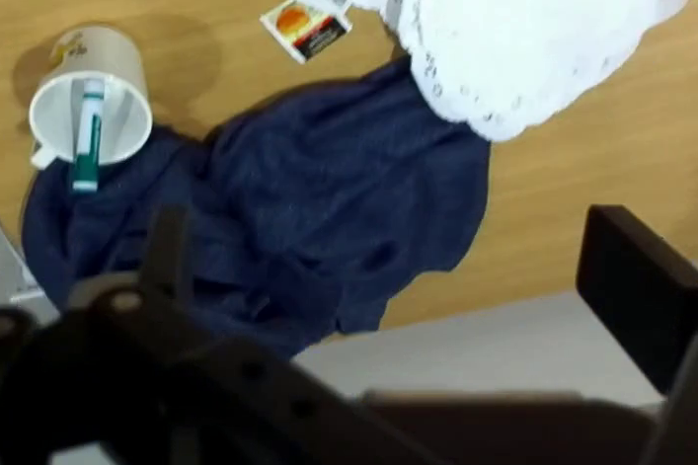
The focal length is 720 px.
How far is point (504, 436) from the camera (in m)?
0.09
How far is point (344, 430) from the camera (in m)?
0.08
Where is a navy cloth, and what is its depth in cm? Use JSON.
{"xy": [332, 189], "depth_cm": 68.9}
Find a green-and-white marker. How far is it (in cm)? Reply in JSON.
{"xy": [95, 87], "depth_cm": 60.5}
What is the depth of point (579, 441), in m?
0.09
